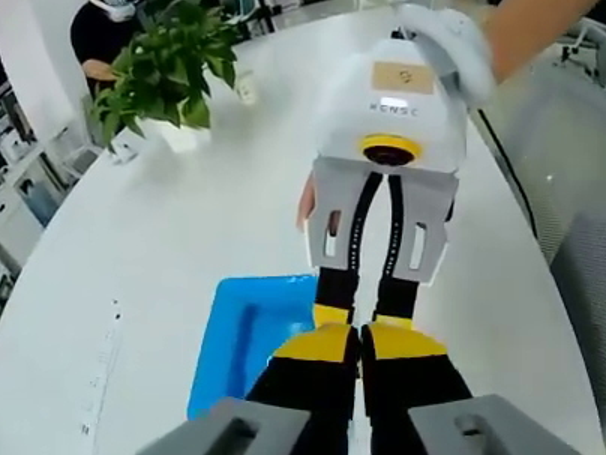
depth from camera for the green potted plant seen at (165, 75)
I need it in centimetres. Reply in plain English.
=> Along the camera's viewing axis, the green potted plant seen at (165, 75) is 51.2 centimeters out.
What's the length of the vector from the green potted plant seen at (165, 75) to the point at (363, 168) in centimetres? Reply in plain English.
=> Between the green potted plant seen at (165, 75) and the point at (363, 168), the distance is 51.5 centimeters.
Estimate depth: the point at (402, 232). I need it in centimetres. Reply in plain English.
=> The point at (402, 232) has a depth from the camera of 17.0 centimeters.
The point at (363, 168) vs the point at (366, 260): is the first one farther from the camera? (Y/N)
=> N
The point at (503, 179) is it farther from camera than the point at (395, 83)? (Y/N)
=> Y
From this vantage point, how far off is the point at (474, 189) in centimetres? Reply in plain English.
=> Looking through the camera, the point at (474, 189) is about 37.8 centimeters away.
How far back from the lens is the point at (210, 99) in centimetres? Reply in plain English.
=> The picture puts the point at (210, 99) at a depth of 95.9 centimeters.
